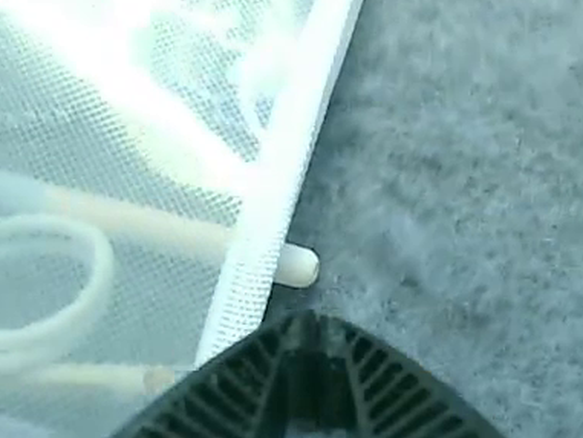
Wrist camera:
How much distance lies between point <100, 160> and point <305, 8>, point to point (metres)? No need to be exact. Approx. 0.08 m
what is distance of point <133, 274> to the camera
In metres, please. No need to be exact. Approx. 0.20 m
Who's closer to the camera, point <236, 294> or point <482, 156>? Point <236, 294>
